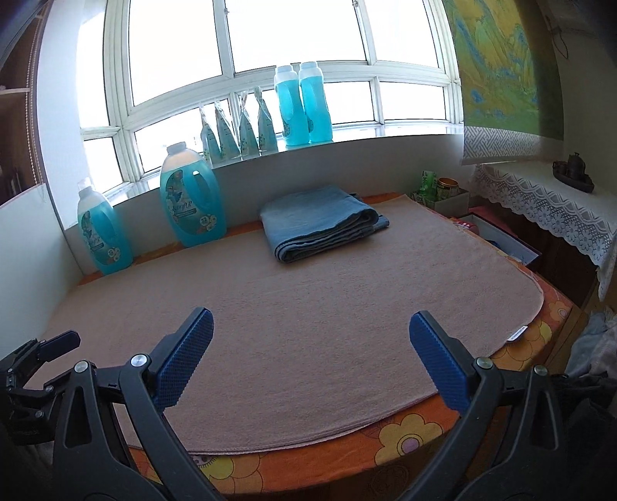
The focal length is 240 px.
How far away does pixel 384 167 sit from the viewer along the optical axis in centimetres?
69.3

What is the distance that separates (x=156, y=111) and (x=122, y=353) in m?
1.21

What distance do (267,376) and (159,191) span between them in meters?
0.58

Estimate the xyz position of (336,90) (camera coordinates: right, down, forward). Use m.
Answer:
(0.164, -0.935, 1.222)

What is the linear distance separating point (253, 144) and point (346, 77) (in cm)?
89.8

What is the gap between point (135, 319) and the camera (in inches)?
13.48

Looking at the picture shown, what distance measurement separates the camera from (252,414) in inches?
7.67

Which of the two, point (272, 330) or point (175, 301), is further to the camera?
point (175, 301)

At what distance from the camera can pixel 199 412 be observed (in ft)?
0.64

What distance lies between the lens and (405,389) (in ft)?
0.65

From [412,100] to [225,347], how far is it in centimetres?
179.2

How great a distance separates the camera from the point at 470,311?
265mm

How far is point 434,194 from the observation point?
0.68 meters

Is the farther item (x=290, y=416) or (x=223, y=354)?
(x=223, y=354)

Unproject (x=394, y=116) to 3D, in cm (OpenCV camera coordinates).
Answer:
(57.9, -87.6, 139.0)

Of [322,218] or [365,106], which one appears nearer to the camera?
[322,218]

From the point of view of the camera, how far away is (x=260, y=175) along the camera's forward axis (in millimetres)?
625

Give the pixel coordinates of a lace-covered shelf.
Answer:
(548, 216)
